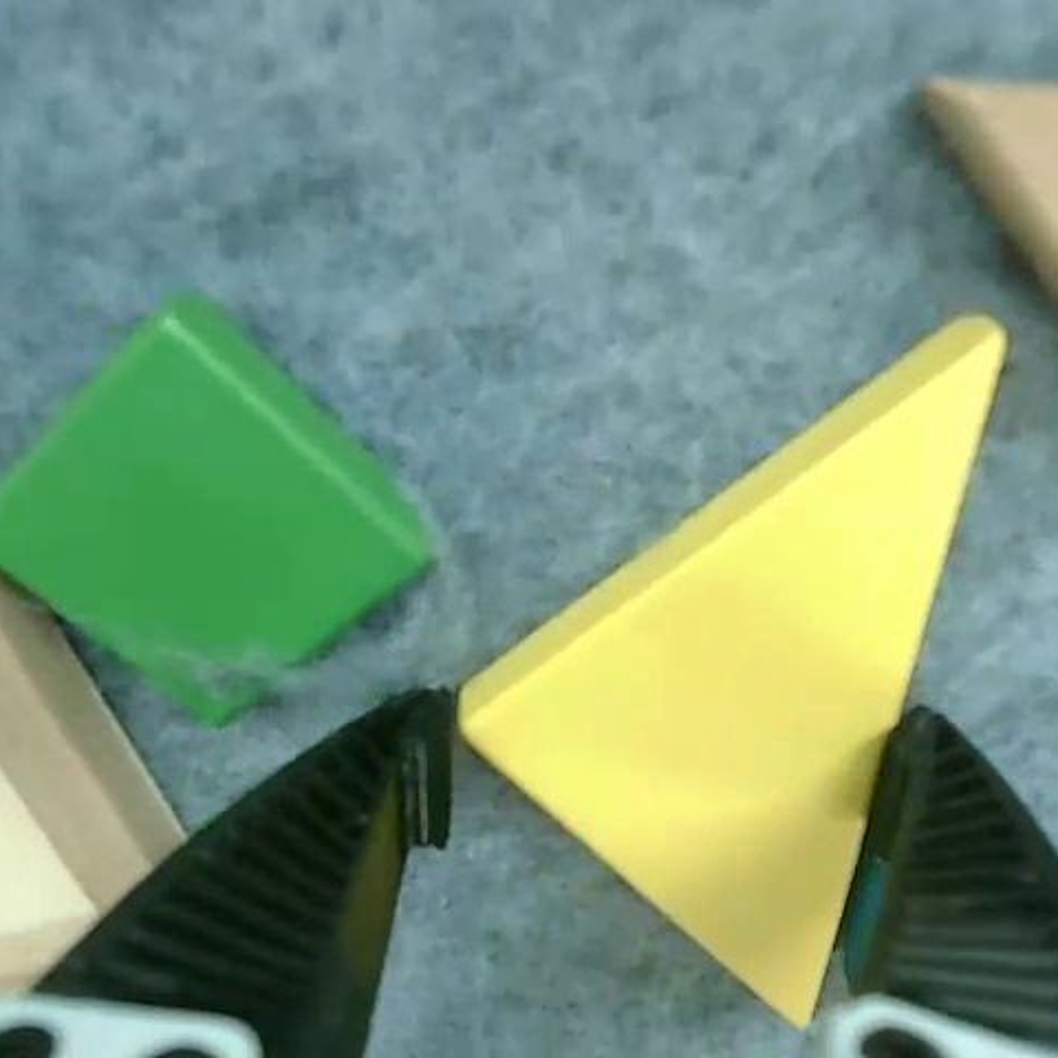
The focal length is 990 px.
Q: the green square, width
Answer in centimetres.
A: approximately 3.4 cm
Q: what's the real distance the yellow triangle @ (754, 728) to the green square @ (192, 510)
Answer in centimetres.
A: approximately 6.4 cm
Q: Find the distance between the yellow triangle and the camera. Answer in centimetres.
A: approximately 10.9 cm
